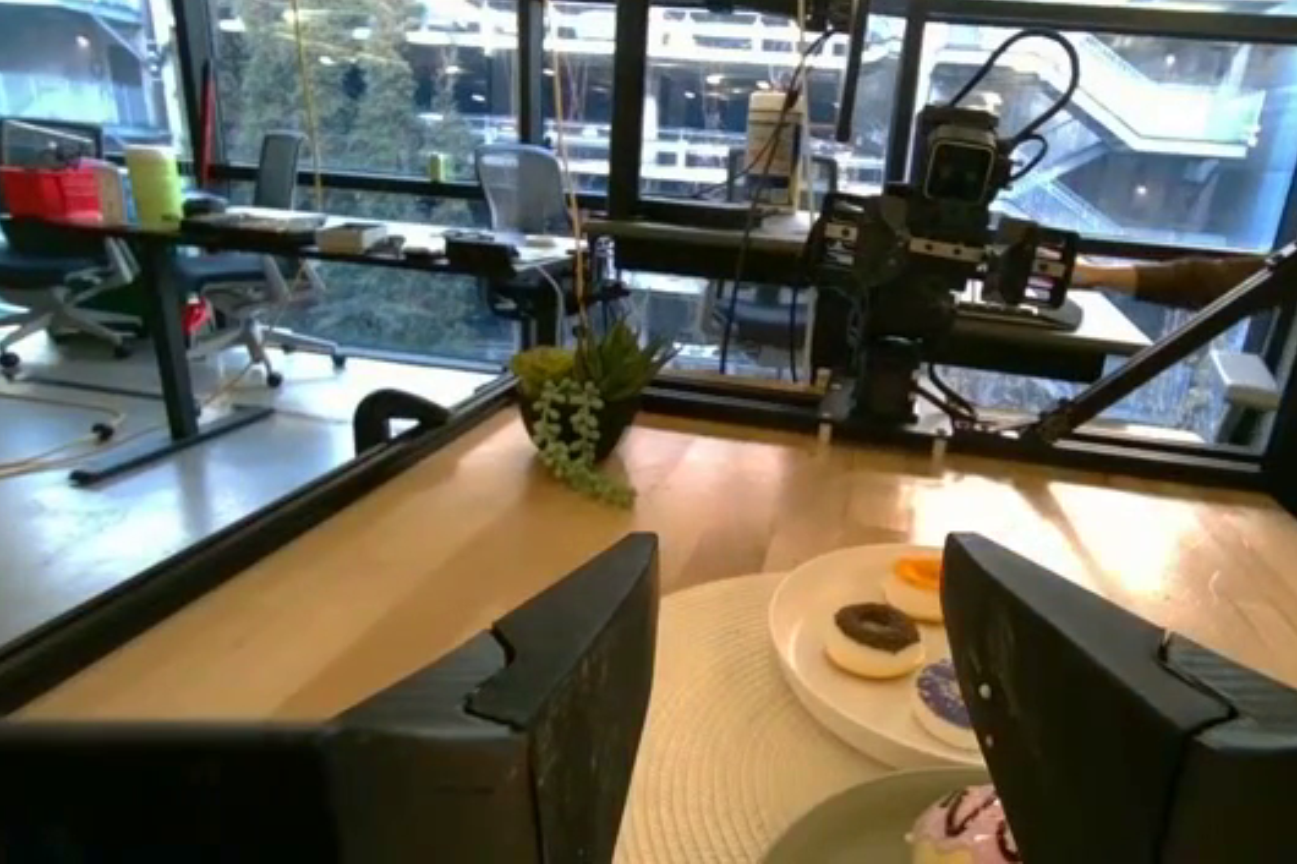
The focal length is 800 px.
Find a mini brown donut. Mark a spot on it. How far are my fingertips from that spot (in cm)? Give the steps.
Where the fingertips would meet: pixel (810, 571), depth ≈ 11.0 cm
Mini brown donut: pixel (879, 627), depth ≈ 41.0 cm
Ahead = object depth - fingertip depth = 41.0 - 11.0 = 30.0 cm
Right of the fingertips ≈ 6.4 cm
Down from the fingertips ≈ 8.2 cm
Straight-line distance = sqrt(ahead^2 + right^2 + down^2) = sqrt(30.0^2 + 6.4^2 + 8.2^2) = 31.8 cm
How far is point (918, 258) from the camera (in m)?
0.590
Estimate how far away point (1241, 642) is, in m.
0.467
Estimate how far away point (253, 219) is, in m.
2.318
